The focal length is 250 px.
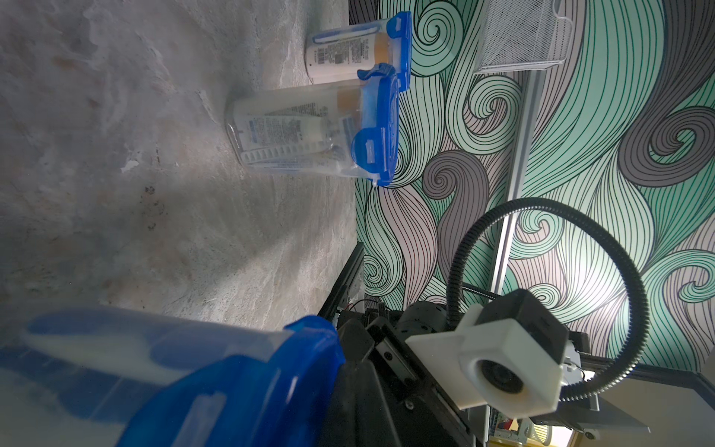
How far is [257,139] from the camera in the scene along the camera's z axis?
0.721 ft

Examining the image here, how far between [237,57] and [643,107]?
0.79m

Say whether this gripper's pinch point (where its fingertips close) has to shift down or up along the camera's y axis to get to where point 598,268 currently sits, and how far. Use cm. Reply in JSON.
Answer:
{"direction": "down", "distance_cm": 4.9}

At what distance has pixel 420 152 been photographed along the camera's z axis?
2.193 ft

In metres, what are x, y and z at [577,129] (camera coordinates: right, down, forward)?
(0.515, -0.213, 0.574)

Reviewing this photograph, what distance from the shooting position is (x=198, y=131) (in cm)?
18.9

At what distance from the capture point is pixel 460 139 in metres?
0.64

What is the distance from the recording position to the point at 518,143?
60.0 cm

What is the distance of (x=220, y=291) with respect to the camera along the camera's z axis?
8.70 inches

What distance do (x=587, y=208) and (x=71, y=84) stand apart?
0.88 metres

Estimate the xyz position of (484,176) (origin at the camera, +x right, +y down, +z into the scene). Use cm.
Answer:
(34.4, -12.7, 65.3)

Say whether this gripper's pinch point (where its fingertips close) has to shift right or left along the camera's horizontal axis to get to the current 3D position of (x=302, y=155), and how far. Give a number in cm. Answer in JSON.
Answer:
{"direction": "left", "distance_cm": 4.3}

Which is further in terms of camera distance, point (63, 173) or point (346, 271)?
point (346, 271)

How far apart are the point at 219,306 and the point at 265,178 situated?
0.13 m

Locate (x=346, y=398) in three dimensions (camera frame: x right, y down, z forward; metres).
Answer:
(-0.002, 0.046, 0.073)

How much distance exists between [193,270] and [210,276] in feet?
0.06

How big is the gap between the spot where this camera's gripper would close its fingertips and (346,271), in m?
0.53

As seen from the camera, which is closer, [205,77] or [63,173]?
[63,173]

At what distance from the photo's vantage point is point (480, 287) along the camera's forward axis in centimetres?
75.6

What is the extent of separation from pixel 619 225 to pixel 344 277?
692mm

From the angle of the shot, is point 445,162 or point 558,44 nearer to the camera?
point 558,44

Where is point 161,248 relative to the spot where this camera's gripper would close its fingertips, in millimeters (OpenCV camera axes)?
(-128, -38, 73)

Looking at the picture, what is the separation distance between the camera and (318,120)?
0.648 feet

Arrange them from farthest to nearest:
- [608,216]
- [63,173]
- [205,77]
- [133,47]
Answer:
1. [608,216]
2. [205,77]
3. [133,47]
4. [63,173]

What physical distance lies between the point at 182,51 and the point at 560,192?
781 millimetres

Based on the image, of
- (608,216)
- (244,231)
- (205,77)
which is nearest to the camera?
(205,77)

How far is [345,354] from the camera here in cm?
15.9
